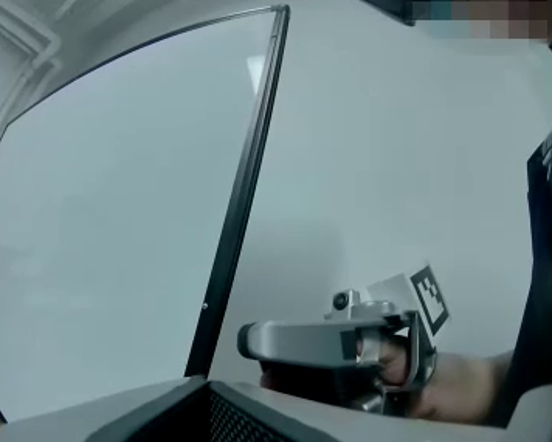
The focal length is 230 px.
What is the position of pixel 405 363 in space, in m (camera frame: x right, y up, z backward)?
(0.110, -0.106, -0.163)

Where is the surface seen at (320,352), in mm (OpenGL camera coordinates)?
(30, -78, -131)

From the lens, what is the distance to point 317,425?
59mm

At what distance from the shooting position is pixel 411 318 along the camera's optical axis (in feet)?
0.554

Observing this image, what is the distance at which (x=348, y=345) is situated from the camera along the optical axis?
0.459ft

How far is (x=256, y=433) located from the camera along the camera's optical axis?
0.191ft

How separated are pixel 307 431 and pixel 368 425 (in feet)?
0.070

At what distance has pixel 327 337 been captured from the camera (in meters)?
0.137

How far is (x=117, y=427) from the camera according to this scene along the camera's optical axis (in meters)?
0.040

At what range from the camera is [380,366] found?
0.162 meters

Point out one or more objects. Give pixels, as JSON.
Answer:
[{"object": "whiteboard", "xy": [98, 222]}]

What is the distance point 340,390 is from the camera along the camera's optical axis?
153 millimetres
